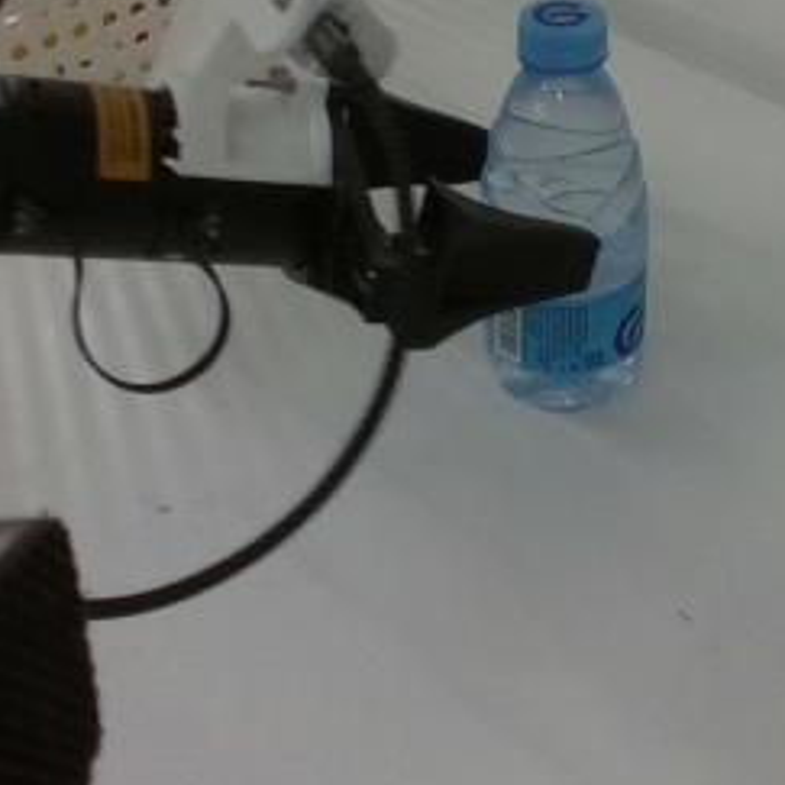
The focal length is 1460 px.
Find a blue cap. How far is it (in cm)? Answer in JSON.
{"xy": [560, 24], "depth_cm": 51.1}
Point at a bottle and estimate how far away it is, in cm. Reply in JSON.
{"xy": [560, 176], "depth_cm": 52.2}
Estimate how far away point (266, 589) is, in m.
0.511
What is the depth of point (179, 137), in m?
0.447
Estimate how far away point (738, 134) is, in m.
0.742
